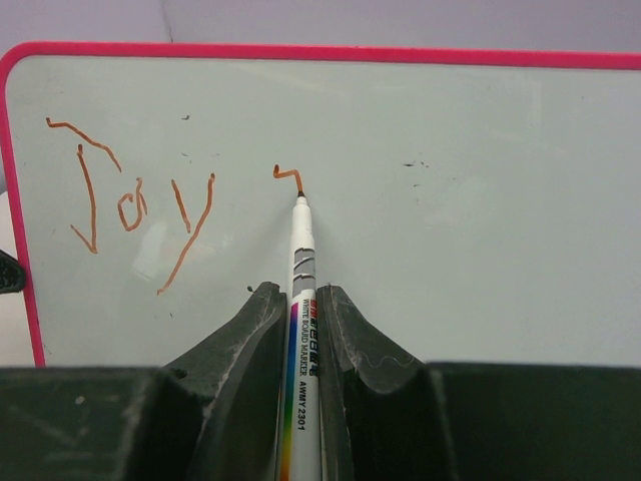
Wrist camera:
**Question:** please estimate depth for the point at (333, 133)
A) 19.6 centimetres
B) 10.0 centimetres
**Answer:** A

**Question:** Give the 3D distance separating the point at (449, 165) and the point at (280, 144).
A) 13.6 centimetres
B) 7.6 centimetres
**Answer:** B

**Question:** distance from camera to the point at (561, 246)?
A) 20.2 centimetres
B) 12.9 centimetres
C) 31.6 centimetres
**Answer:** A

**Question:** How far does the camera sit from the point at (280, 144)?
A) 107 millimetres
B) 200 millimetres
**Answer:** B

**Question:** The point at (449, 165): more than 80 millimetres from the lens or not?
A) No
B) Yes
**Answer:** B

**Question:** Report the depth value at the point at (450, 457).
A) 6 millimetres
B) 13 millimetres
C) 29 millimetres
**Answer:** C

